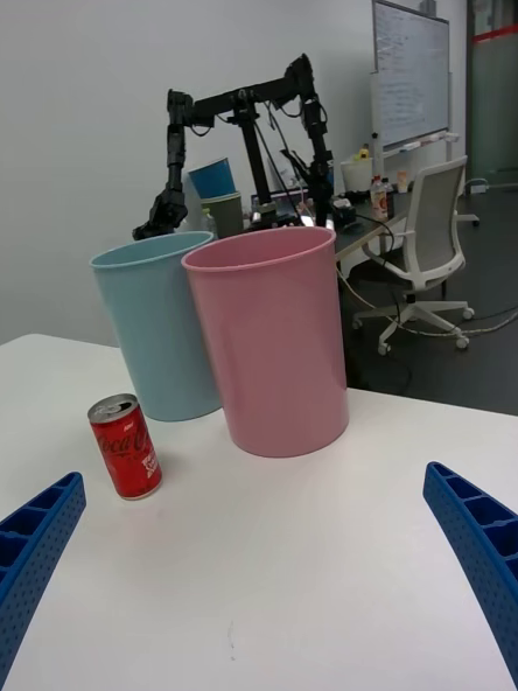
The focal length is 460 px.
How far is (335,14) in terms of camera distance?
125.44 inches

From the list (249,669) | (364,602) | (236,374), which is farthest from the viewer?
(236,374)

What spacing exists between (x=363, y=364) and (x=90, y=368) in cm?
182.7

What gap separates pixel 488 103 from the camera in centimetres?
608.6

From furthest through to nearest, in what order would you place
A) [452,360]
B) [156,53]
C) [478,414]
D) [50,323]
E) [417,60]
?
[417,60] → [452,360] → [156,53] → [50,323] → [478,414]

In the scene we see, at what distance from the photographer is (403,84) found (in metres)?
3.46

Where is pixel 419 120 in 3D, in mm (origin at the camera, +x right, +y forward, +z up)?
(1335, 3824, 1871)

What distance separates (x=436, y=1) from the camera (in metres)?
4.80

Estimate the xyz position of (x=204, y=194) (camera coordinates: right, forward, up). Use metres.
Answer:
(-0.252, 2.140, 0.704)

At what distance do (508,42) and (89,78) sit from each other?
617.8 cm

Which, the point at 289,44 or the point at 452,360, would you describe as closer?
the point at 452,360

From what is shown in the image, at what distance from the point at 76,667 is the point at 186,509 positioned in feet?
0.53

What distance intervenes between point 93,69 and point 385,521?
197.5 cm

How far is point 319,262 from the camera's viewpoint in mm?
436

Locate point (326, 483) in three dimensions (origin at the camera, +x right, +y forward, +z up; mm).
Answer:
(67, 458, -138)

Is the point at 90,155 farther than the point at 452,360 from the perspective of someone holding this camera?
No

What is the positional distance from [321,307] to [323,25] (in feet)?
11.11

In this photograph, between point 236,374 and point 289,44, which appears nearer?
point 236,374

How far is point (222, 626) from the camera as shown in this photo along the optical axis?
1.105ft

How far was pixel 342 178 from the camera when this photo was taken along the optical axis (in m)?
3.21

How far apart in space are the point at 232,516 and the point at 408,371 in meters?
2.02

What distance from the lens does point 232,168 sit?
7.979 feet

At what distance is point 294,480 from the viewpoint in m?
0.47
